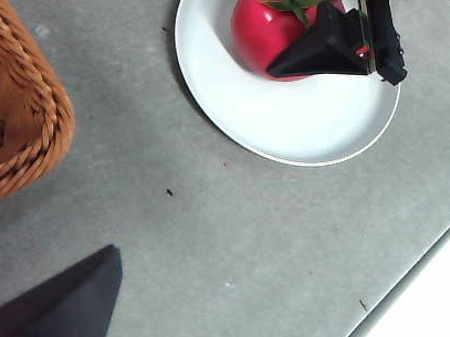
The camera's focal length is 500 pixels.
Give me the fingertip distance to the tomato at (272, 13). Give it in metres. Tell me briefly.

The tomato at (272, 13) lies roughly 0.242 metres from the fingertips.

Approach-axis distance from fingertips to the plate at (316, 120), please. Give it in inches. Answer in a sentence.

Ignoring sideways offset, the plate at (316, 120) is ahead of the fingertips along the gripper's axis by 10.5 inches.

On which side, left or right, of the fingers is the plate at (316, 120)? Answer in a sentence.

To grasp the plate at (316, 120), the jaws have to slide right.

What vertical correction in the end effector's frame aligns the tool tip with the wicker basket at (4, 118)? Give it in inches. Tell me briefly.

It's 0.9 inches down in the gripper's frame.

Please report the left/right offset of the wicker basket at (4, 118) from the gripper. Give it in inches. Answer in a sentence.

Compared with the fingertips, the wicker basket at (4, 118) sits off to the side by 6.7 inches left.

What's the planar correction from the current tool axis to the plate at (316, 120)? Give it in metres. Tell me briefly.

You'd move 0.015 metres right and 0.056 metres down.

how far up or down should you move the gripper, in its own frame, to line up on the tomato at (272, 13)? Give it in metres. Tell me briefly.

It's 0.030 metres up in the gripper's frame.

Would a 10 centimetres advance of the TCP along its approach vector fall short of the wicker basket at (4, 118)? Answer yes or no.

yes

